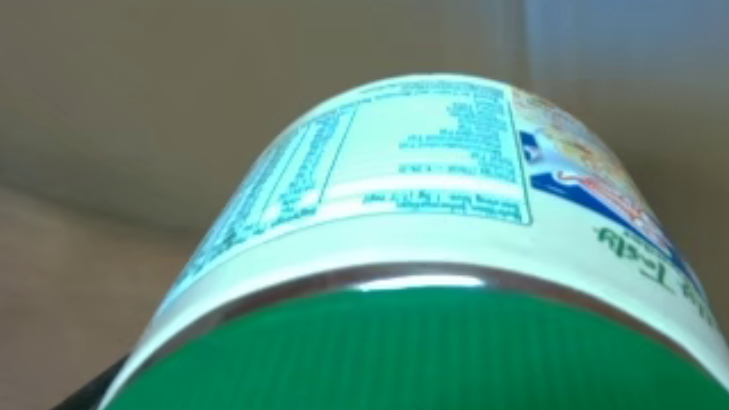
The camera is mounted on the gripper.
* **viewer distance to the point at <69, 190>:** 0.376 meters.
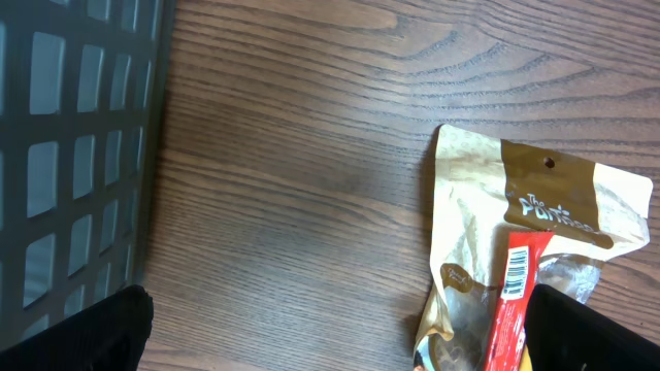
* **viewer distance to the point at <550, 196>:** 0.216 meters.
